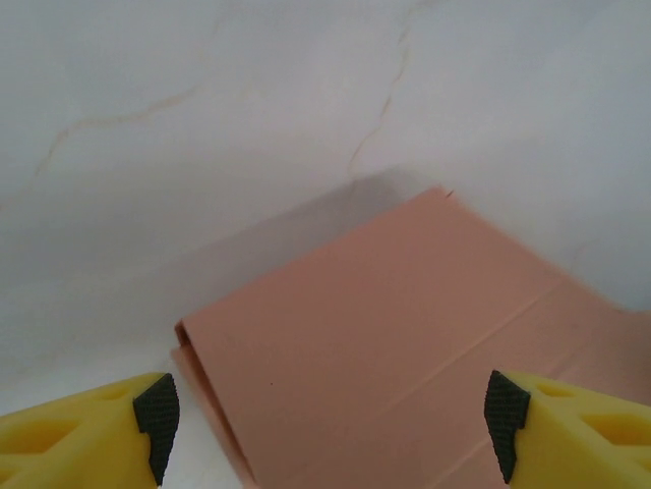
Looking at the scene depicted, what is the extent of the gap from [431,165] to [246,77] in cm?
12.8

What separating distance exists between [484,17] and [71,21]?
28.3 centimetres

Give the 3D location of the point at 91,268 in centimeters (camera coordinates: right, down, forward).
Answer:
(-11.5, 1.2, 19.4)

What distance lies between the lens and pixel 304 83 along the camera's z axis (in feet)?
0.823

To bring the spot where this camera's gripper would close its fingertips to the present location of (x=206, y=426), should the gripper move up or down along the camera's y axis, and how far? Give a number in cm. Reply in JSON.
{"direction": "down", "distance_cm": 5.2}

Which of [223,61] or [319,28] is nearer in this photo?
[223,61]

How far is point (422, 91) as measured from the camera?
27.4cm

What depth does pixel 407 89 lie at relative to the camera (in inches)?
10.65

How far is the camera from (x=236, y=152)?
0.748ft

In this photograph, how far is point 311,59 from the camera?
0.256 m

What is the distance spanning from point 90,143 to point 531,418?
227mm

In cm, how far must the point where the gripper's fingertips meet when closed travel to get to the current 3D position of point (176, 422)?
3.8

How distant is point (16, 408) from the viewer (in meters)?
0.173

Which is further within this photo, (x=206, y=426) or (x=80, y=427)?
(x=206, y=426)

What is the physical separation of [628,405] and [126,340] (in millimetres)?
193

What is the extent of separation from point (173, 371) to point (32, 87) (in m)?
0.165

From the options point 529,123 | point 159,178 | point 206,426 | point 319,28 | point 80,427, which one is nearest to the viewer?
point 80,427

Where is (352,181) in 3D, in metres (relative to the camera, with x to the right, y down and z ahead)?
(0.016, -0.038, 0.243)

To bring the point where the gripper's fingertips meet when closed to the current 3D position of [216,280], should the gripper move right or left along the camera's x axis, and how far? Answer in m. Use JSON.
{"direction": "left", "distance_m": 0.059}

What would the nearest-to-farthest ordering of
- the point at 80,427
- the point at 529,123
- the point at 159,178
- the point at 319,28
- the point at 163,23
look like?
the point at 80,427 < the point at 159,178 < the point at 163,23 < the point at 319,28 < the point at 529,123

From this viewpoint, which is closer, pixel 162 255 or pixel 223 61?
pixel 162 255

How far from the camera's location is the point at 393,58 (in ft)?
0.899

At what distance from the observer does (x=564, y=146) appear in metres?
0.296

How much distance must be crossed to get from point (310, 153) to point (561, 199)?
18.4 centimetres

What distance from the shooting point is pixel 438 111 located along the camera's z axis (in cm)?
27.3

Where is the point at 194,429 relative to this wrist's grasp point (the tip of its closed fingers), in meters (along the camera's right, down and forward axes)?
(-0.064, 0.053, 0.096)

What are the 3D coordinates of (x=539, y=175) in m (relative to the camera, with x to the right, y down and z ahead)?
(0.152, -0.048, 0.283)
